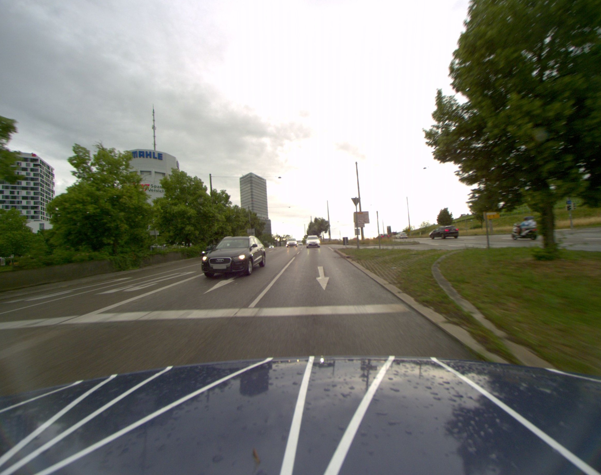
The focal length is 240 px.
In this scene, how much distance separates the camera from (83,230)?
15.1 meters

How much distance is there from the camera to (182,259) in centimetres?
2177

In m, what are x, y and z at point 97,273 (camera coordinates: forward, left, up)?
(13.54, 11.02, -1.97)

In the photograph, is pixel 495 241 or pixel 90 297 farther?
pixel 495 241

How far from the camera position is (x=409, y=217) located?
63461 mm

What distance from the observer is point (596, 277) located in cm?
525

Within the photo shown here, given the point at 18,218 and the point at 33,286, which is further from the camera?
the point at 18,218

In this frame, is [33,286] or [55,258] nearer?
[33,286]

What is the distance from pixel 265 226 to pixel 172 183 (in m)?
41.3

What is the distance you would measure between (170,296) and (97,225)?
14.8m

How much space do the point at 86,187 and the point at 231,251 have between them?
10.4 meters

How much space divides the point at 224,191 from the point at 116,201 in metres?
22.9

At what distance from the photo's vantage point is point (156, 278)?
11.7 metres

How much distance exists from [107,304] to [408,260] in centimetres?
1134

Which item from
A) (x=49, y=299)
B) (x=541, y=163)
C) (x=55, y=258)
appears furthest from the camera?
(x=55, y=258)

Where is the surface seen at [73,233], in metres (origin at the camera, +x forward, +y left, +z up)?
(14.78, 13.40, 0.21)

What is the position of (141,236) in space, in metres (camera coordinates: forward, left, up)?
(16.87, 10.79, 0.04)

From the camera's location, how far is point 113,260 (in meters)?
14.7

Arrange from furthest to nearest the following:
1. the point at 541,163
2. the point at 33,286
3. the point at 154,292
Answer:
the point at 33,286 → the point at 154,292 → the point at 541,163

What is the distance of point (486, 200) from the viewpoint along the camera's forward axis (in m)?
8.34

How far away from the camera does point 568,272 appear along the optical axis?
5.89m

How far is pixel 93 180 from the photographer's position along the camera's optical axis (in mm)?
15360

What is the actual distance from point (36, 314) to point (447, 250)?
16.8 metres
